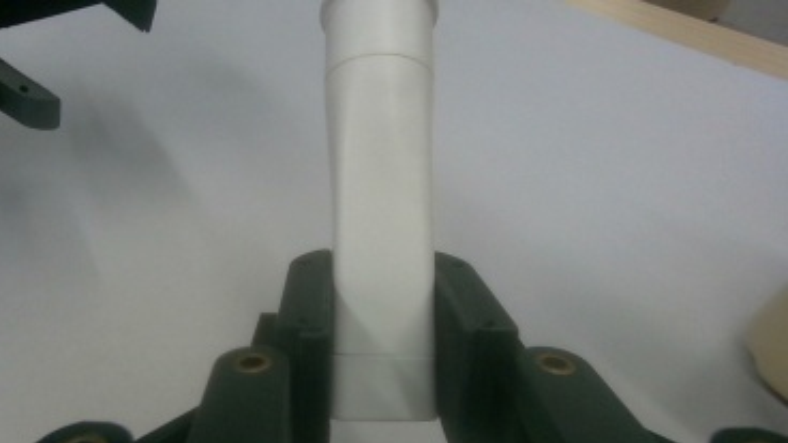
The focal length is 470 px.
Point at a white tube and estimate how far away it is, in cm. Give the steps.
Pixel: (380, 28)
Endpoints: (335, 209), (429, 209)
Size in the image = 429 - 335 = 94 px
Actual size: about 1.8 cm
Depth = focal length * actual size / size in the image = 470 * 1.8 / 94 = 9.0 cm
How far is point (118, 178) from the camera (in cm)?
25.5
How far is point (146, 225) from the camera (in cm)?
22.9
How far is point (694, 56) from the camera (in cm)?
29.8
